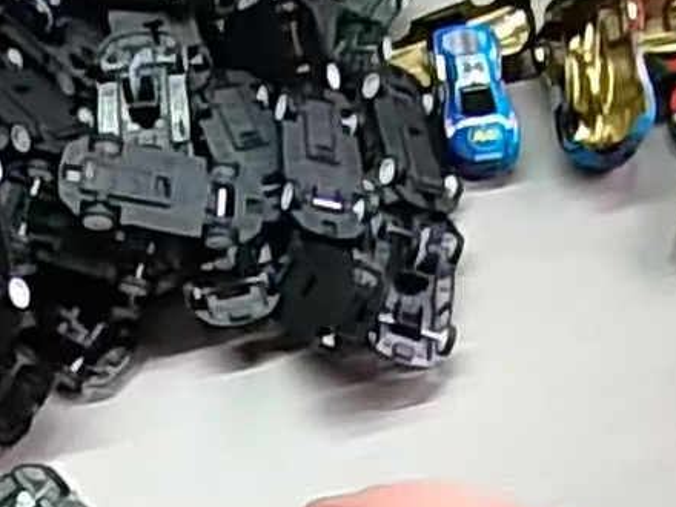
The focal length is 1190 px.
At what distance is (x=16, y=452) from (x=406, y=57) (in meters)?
0.212

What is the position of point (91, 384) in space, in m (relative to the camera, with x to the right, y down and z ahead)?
(-0.080, 0.043, 0.397)

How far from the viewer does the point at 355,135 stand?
429 millimetres

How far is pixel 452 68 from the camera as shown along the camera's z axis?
44.2 centimetres

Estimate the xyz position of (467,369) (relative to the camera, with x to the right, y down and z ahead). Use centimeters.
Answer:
(4.3, 3.9, 39.6)

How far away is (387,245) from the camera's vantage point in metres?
0.403

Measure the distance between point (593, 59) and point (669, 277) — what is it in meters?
0.090

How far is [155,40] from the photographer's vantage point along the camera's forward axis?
0.420 meters

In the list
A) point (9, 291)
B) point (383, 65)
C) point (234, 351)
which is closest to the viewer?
point (9, 291)

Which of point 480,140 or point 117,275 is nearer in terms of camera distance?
point 117,275

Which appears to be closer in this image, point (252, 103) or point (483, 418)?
point (483, 418)

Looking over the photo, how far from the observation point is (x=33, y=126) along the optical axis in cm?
40.4

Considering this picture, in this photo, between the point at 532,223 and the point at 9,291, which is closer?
the point at 9,291

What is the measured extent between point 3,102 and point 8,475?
123mm

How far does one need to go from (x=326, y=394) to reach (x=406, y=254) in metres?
0.054

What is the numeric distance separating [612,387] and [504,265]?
2.20 inches

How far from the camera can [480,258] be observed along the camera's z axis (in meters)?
0.415

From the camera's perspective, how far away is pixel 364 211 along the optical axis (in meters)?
0.409

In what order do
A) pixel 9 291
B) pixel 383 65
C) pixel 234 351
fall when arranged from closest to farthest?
pixel 9 291 → pixel 234 351 → pixel 383 65

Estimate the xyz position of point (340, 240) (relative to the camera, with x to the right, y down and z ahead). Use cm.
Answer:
(0.1, -0.4, 40.1)

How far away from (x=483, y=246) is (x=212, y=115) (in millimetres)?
105

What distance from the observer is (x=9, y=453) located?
15.00 inches

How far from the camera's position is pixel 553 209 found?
16.63 inches
